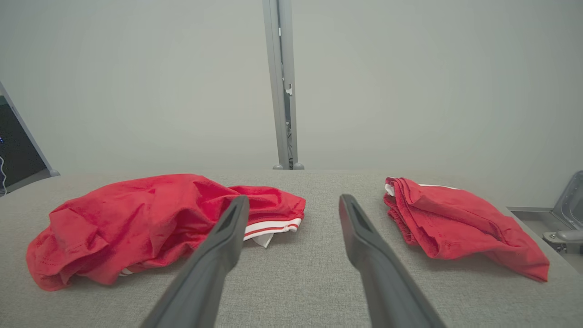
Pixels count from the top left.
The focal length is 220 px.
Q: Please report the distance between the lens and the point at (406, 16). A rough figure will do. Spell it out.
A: five hundred sixty millimetres
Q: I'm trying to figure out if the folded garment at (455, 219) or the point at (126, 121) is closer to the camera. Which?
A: the folded garment at (455, 219)
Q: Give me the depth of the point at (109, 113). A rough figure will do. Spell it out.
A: seven hundred sixty-nine millimetres
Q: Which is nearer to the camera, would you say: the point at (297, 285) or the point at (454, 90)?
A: the point at (297, 285)
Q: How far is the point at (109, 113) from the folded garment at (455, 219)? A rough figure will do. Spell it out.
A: one thousand ten millimetres
